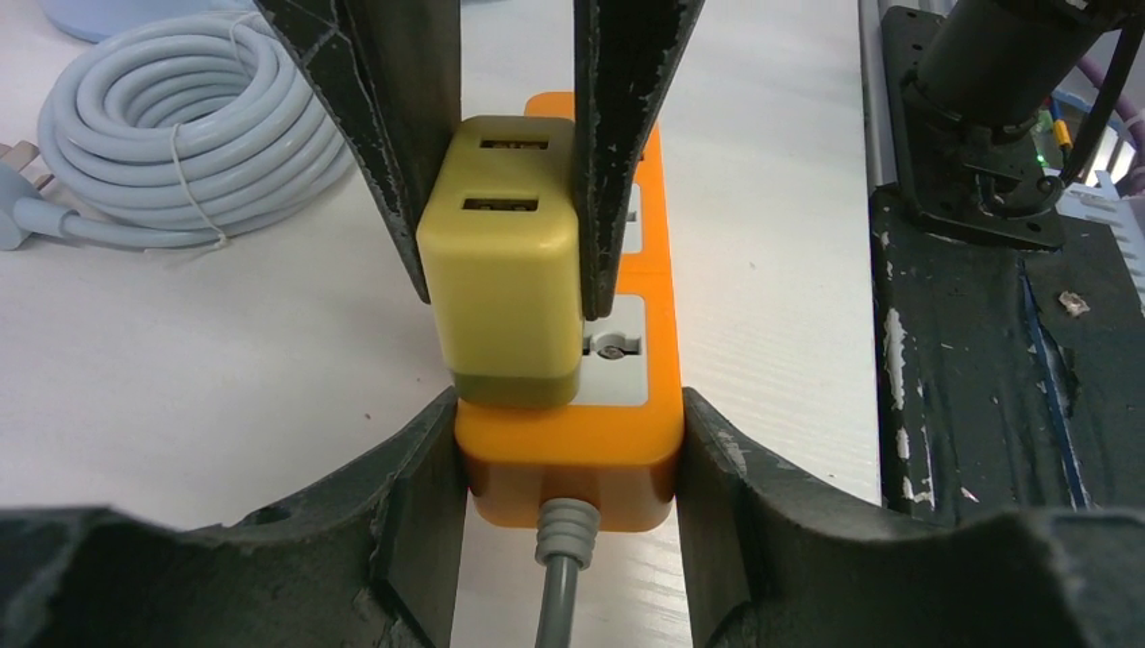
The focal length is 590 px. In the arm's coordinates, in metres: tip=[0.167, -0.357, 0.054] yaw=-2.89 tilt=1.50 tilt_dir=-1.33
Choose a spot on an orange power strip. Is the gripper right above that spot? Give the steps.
Orange power strip: pixel (567, 459)
Spot straight below the gripper: (574, 398)
Gap right in the picture ≈ -0.003 m
Gap up in the picture ≈ -0.027 m
Picture right, in the arm's axes = (cos(yaw), sin(yaw)) = (cos(-2.89), sin(-2.89)) = (-0.969, -0.249)
Picture up, in the arm's axes = (-sin(yaw), cos(yaw)) = (0.249, -0.969)
Move = gap right × picture right + gap up × picture up = -0.003 × (-0.969, -0.249) + (-0.027) × (0.249, -0.969) = (-0.004, 0.027) m
Goal = tip + move = (0.167, -0.357) + (-0.004, 0.027) = (0.163, -0.330) m
Length of the move = √((-0.004)² + 0.027²) = 0.027 m
Lined up (within 0.02 m)? 0.027 ≥ 0.02, so no
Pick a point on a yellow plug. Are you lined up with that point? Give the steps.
Yellow plug: pixel (507, 292)
Spot straight below the gripper: (574, 398)
Gap right in the picture ≈ -0.014 m
Gap up in the picture ≈ -0.013 m, ignoring height (the point only appears above the landing spot because of the viewpoint)
Picture right, in the arm's axes = (cos(yaw), sin(yaw)) = (cos(-2.89), sin(-2.89)) = (-0.969, -0.249)
Picture up, in the arm's axes = (-sin(yaw), cos(yaw)) = (0.249, -0.969)
Move = gap right × picture right + gap up × picture up = -0.014 × (-0.969, -0.249) + (-0.013) × (0.249, -0.969) = (0.010, 0.016) m
Goal = tip + move = (0.167, -0.357) + (0.010, 0.016) = (0.177, -0.341) m
Length of the move = √(0.010² + 0.016²) = 0.019 m
Lined up (within 0.02 m)? 0.019 < 0.02, so yes
